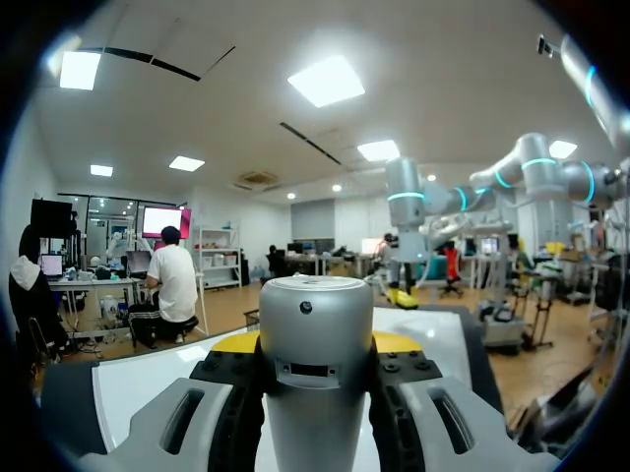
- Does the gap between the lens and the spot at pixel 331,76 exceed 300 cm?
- No.
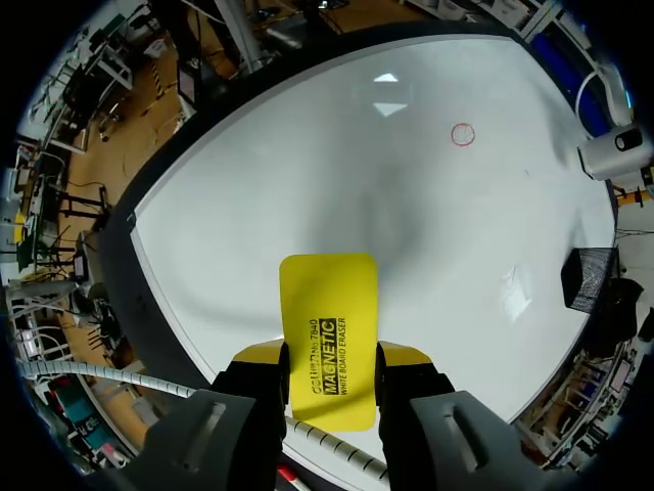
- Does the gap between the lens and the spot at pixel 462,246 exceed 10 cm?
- Yes.
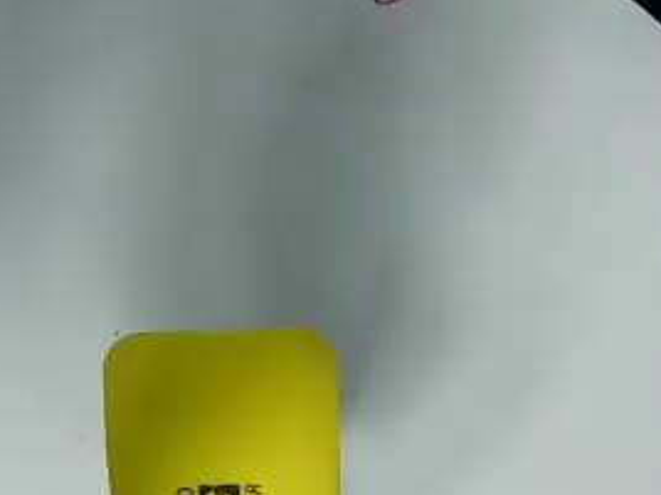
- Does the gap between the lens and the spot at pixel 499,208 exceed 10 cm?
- Yes.
